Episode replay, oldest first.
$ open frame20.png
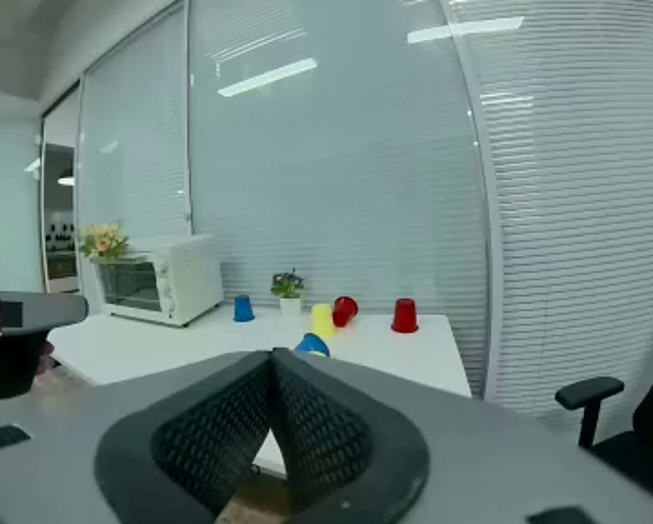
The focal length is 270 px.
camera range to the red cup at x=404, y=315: 71.8 cm
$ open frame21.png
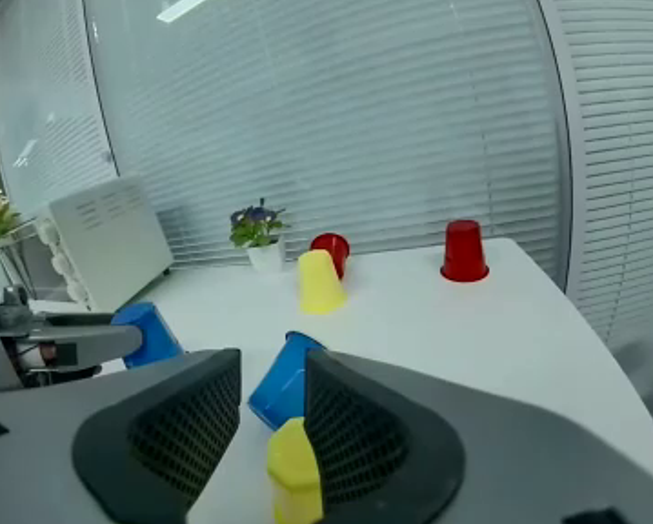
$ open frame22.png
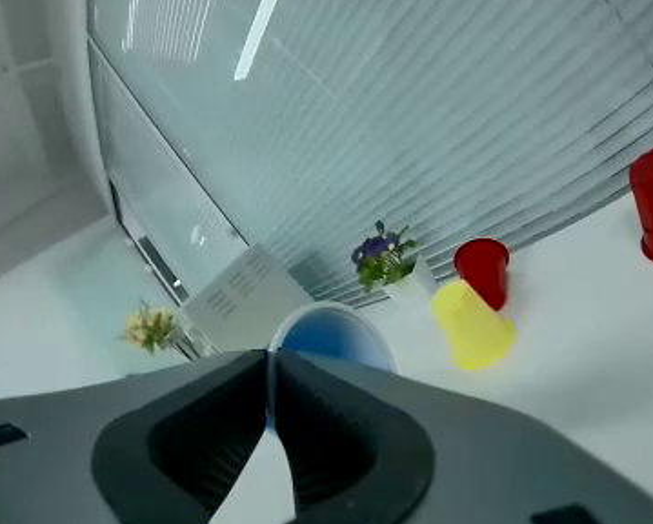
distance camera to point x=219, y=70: 50.1 cm
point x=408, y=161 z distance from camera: 42.9 cm
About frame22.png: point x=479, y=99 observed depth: 31.5 cm
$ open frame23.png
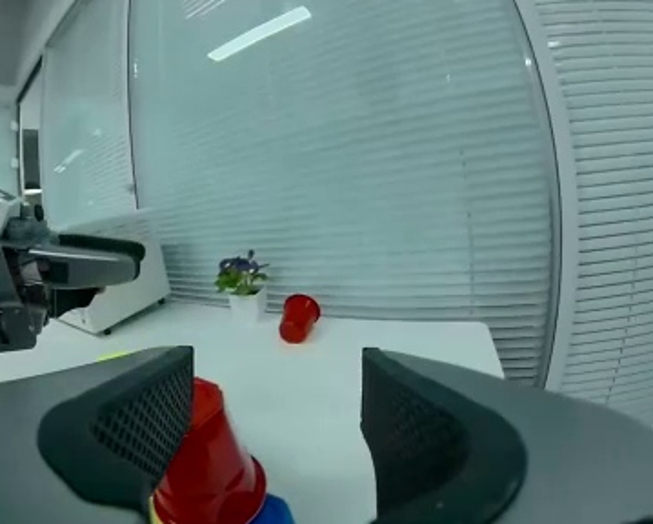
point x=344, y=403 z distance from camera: 34.5 cm
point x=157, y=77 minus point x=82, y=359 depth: 21.0 cm
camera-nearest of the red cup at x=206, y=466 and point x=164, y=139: the red cup at x=206, y=466
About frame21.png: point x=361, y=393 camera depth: 8.5 cm
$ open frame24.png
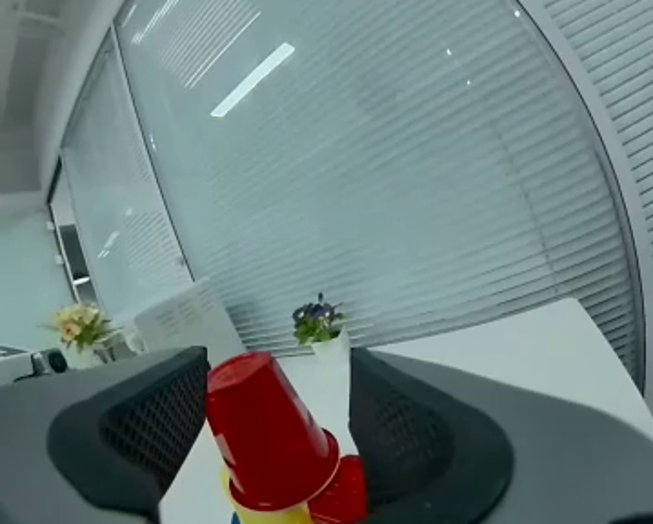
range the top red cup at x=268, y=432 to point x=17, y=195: 315.7 cm
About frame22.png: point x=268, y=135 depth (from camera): 55.1 cm
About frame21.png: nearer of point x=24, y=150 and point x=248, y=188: point x=248, y=188
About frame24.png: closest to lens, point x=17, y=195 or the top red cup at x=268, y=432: the top red cup at x=268, y=432
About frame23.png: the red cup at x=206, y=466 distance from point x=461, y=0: 71.4 cm
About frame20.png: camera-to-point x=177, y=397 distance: 7.3 cm
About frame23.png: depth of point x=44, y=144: 99.5 cm
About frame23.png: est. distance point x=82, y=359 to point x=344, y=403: 49.6 cm
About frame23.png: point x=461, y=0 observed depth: 36.3 cm
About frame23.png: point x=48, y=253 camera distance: 15.7 cm
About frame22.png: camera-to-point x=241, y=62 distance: 46.1 cm
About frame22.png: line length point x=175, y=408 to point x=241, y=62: 61.8 cm
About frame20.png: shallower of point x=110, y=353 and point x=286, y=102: point x=110, y=353
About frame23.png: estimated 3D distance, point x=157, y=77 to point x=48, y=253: 78.4 cm
